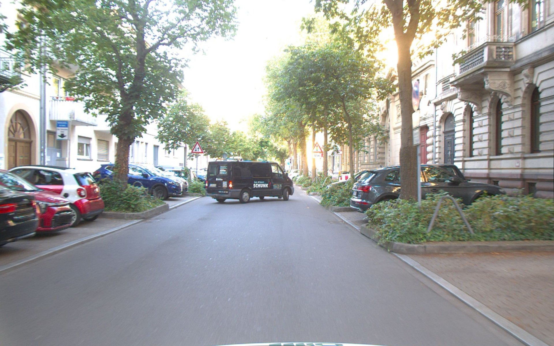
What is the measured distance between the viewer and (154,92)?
629 inches

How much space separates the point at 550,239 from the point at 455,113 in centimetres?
1447

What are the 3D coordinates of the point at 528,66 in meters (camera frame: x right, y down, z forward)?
(8.45, -3.39, 15.94)

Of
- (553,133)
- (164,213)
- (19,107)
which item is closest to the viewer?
(553,133)

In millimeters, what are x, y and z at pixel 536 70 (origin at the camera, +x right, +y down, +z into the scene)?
(8590, -3197, 15709)

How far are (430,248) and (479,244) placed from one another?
0.92 metres

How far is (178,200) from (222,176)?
2.92 m

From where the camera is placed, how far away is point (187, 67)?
57.2ft

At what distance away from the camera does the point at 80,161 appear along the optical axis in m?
26.5

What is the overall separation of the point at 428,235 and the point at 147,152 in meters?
35.4

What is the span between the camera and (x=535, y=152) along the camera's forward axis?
15945 millimetres

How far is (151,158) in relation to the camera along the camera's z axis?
4236 centimetres

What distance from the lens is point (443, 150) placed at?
2481 cm

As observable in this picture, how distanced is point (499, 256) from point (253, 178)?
15.2 meters

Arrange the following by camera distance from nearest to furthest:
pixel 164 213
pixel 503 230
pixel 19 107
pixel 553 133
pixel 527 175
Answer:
pixel 503 230, pixel 553 133, pixel 527 175, pixel 164 213, pixel 19 107

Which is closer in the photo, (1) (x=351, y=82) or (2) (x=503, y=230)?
(2) (x=503, y=230)

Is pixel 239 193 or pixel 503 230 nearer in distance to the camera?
pixel 503 230

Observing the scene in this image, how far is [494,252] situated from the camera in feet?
28.3

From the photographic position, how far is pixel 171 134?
27.4 meters

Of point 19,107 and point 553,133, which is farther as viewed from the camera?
point 19,107

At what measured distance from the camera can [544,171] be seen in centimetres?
1517

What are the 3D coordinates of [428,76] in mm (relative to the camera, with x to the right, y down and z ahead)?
(8212, -4985, 26032)

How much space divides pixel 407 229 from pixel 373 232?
184 cm
